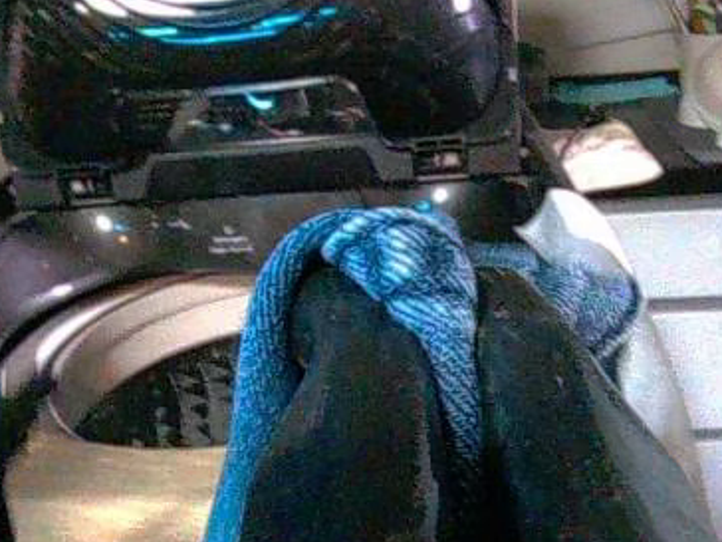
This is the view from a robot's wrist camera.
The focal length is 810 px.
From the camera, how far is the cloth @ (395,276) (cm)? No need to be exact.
about 8 cm
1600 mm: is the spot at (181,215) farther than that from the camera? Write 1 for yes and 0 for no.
0
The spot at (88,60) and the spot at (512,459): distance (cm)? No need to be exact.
about 70 cm
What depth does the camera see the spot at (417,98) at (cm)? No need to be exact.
about 69 cm
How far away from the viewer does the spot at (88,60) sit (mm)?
about 687 mm
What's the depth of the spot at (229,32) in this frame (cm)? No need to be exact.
about 66 cm
